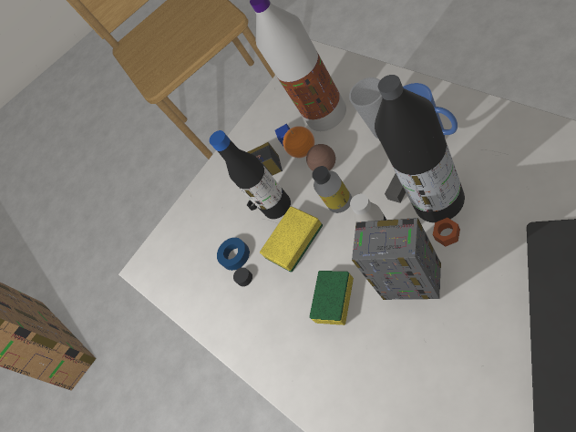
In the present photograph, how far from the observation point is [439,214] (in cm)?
98.2

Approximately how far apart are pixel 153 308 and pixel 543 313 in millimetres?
1590

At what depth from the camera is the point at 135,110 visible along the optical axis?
2.789 m

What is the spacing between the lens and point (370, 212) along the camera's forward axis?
930 millimetres

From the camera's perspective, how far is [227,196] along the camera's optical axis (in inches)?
48.83

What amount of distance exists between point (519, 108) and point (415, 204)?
26.8 centimetres

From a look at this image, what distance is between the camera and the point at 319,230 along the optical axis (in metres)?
1.099

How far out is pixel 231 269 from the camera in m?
1.138

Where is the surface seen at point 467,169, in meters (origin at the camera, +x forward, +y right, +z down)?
(1.032, 0.312, -0.082)

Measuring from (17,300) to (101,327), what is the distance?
0.312m

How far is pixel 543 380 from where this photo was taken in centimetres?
80.8

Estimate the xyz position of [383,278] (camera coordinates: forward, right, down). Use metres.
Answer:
(0.899, 0.145, 0.095)

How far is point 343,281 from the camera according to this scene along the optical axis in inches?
39.22

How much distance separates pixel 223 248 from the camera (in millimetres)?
1152

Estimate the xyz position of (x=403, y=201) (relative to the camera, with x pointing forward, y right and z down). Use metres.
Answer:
(1.055, 0.205, -0.025)
